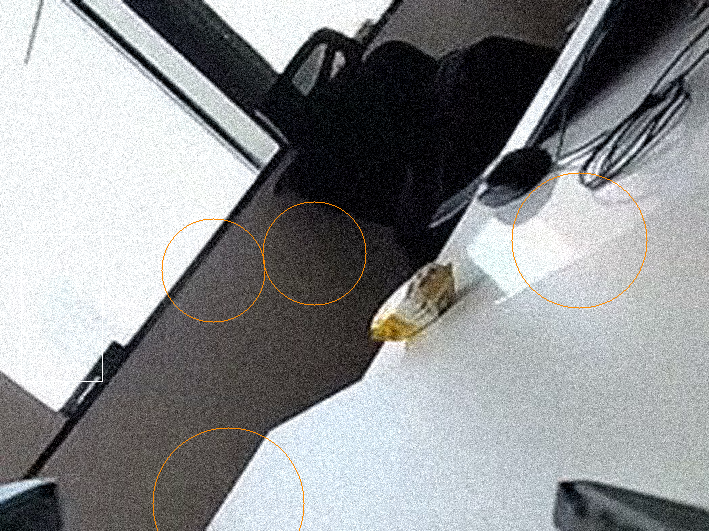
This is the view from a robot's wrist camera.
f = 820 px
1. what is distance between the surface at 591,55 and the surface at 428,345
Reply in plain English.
322 mm
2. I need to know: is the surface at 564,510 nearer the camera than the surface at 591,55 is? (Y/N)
Y.
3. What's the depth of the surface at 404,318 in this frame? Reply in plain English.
That's 840 mm.
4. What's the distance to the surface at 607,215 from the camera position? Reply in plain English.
I'd say 675 mm.
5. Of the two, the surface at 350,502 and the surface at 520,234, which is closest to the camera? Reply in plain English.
The surface at 350,502 is closest.
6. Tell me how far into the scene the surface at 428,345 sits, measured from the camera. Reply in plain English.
The depth is 799 mm.
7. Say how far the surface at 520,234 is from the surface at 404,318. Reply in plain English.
Roughly 137 mm.
